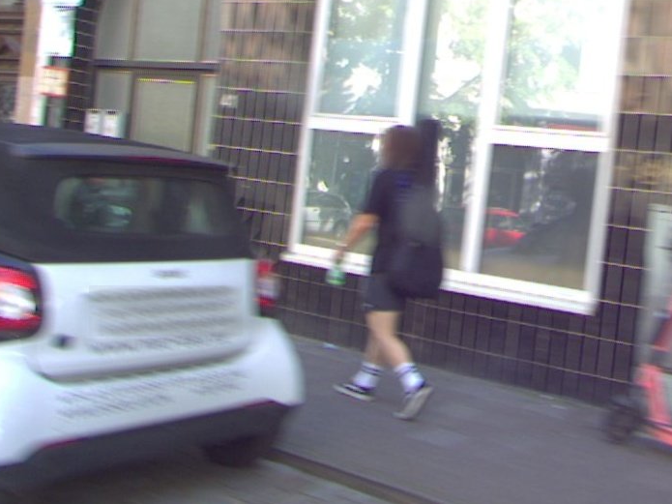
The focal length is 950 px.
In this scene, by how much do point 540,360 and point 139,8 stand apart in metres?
5.88

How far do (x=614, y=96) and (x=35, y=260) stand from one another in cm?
406

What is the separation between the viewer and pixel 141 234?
4.30 m

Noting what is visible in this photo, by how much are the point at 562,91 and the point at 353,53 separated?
6.81 ft

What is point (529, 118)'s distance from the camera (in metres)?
6.97

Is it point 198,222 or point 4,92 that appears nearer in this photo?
point 198,222

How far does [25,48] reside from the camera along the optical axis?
11134 mm

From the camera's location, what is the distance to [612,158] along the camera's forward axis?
6.34m

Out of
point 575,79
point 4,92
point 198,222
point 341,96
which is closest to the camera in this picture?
point 198,222

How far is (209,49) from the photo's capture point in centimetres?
959

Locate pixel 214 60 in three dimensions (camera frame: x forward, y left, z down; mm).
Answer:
(9546, 1116, -1772)

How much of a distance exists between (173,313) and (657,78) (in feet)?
11.8

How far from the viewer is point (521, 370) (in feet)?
22.3

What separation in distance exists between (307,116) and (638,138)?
316 cm

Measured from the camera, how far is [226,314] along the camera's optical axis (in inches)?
178

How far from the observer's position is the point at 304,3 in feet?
27.3

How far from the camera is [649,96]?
614 centimetres

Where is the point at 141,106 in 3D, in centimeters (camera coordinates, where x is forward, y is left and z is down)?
(1035, 191, -144)

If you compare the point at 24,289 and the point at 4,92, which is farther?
the point at 4,92

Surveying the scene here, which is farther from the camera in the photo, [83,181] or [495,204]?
[495,204]

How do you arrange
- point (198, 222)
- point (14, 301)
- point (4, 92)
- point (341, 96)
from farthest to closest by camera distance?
point (4, 92) > point (341, 96) > point (198, 222) > point (14, 301)

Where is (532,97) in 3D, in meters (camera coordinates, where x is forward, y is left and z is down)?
(6.95, -1.46, -1.11)

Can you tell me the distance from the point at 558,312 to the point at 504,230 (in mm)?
818
